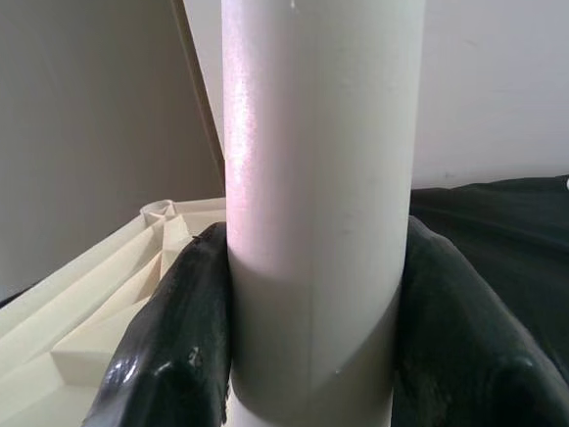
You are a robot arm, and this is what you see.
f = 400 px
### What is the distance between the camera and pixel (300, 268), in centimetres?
6.6

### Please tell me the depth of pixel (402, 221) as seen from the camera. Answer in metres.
0.071

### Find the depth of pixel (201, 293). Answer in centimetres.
6.7

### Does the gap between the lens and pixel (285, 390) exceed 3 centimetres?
Yes

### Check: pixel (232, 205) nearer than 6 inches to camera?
Yes

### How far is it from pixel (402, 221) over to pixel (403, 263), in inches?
0.3

